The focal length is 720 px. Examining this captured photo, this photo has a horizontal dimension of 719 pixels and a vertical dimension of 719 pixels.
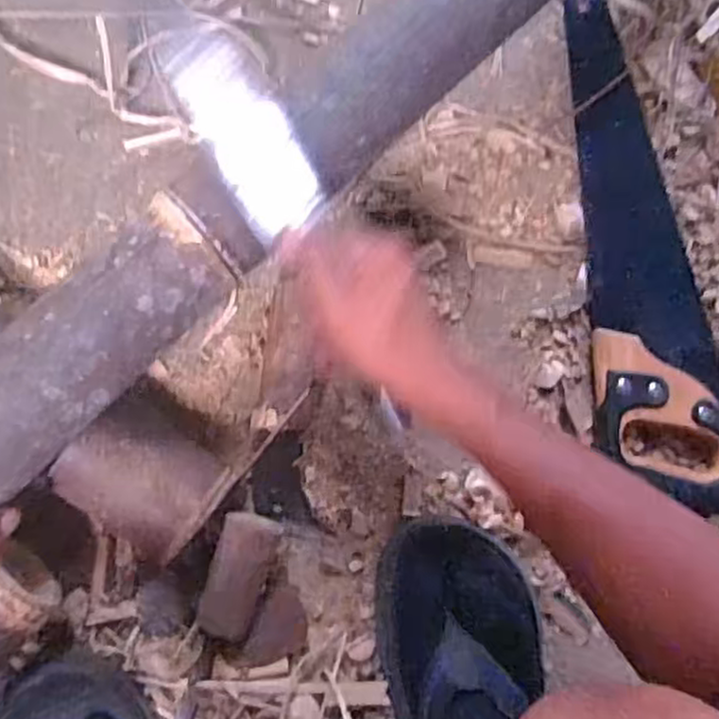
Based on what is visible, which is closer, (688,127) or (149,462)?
(149,462)

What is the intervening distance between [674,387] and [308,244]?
32.0 centimetres

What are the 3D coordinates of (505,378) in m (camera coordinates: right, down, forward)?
(0.118, 0.015, 0.578)

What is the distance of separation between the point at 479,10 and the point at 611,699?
420 mm

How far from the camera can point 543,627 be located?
561 millimetres

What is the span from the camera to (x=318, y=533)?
0.550 meters

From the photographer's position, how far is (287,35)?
57.8cm

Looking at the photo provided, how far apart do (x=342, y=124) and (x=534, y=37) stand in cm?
27.2

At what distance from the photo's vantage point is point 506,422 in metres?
0.388

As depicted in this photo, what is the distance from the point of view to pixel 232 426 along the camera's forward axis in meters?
0.547

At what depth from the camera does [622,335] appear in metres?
0.569

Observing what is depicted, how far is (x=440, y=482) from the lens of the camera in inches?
22.25

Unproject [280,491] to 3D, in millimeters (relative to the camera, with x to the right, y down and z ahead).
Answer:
(-60, 100, 543)

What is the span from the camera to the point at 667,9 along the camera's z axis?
2.034 ft

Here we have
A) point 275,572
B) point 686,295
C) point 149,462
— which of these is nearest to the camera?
point 149,462

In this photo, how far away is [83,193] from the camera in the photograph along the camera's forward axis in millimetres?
546

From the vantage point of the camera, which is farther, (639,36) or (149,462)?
(639,36)

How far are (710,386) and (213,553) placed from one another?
1.355 feet

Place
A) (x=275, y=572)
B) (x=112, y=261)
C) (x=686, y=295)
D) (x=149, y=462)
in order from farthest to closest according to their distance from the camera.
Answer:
(x=686, y=295) > (x=275, y=572) > (x=149, y=462) > (x=112, y=261)

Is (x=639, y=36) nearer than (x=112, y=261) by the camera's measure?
No

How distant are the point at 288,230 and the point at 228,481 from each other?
18.4cm

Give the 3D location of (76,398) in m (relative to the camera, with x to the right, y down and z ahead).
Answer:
(-0.171, 0.023, 0.433)

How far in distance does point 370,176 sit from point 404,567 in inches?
12.16
